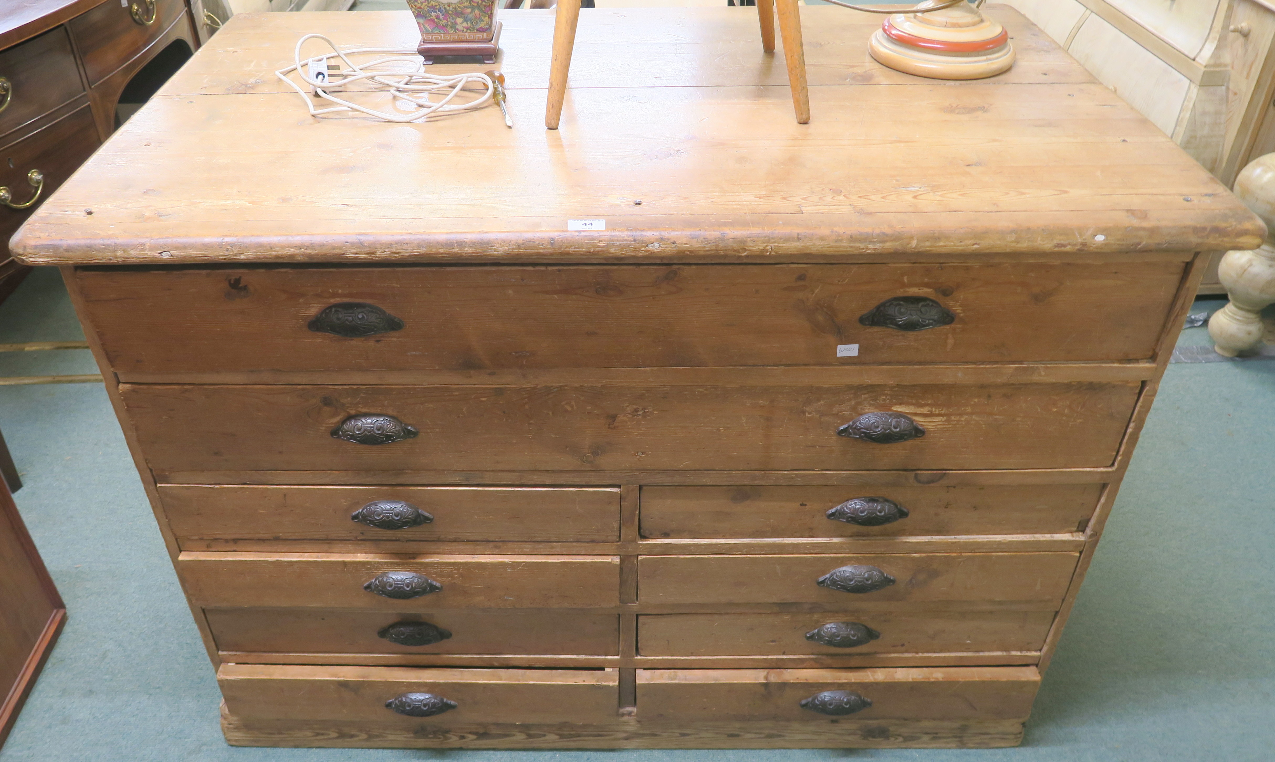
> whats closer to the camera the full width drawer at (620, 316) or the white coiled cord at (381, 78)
the full width drawer
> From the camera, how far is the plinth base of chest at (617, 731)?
1.61 meters
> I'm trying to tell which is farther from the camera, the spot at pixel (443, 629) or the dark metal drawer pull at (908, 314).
the spot at pixel (443, 629)
